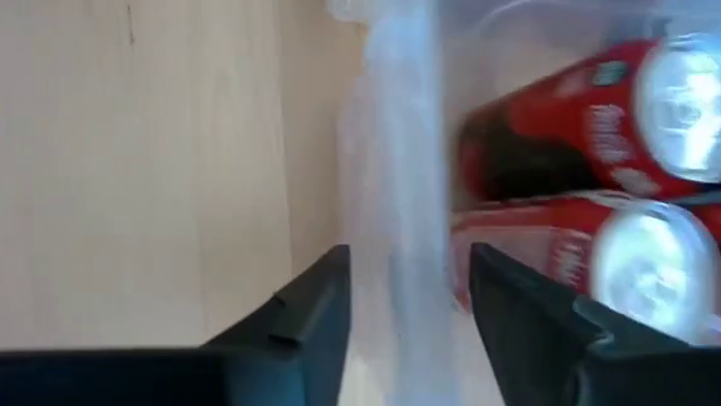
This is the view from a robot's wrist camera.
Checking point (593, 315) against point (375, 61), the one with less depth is point (593, 315).
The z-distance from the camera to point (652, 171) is 14.4 cm.
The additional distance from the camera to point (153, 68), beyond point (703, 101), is 6.5 cm.
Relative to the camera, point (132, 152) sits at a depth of 20.3 cm.
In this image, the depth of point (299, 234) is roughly 22.5 cm.
